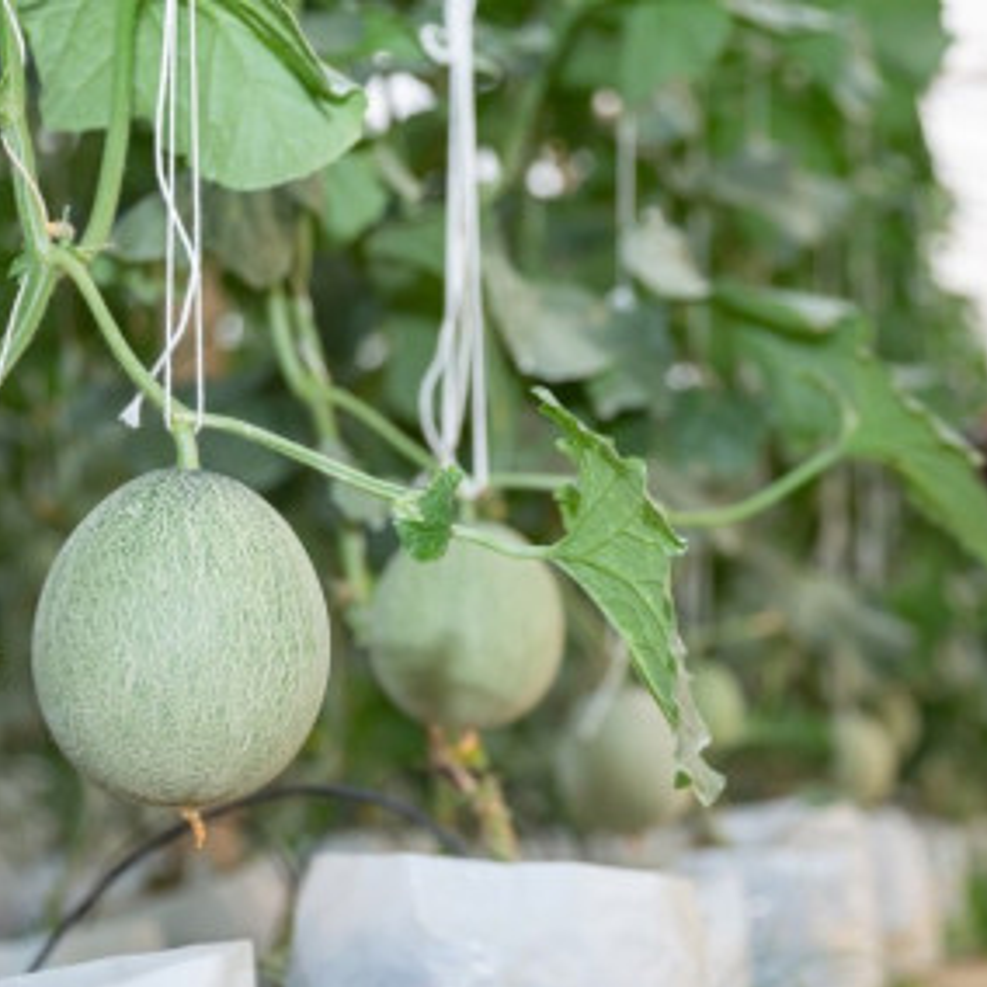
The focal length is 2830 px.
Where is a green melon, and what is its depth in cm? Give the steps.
Location: (182, 641)
Edges: (175, 804), (189, 470)
Size in pixels = √((189 − 175)² + (804 − 470)²) = 334 px
Physical size ≈ 16.2 cm
Distance from the camera = focal length × physical size / size in pixels = 2830 × 16.2 / 334 = 137.3 cm
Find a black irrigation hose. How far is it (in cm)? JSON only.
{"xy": [241, 804], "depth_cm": 158.6}
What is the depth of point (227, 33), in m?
1.50
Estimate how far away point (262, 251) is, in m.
1.73
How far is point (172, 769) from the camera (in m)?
1.37
